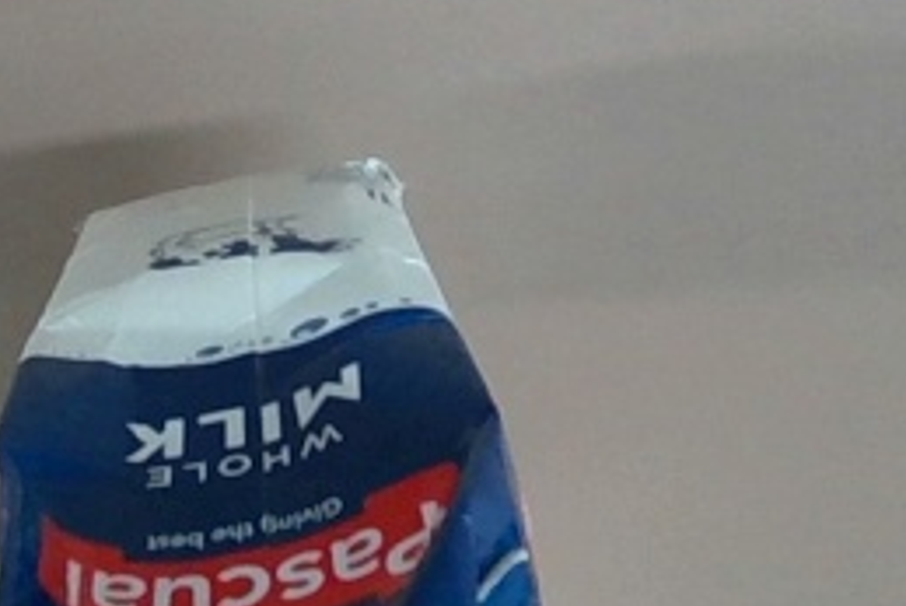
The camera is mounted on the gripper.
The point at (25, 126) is 0.00 m above the tabletop.
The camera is 0.43 m above the tabletop.
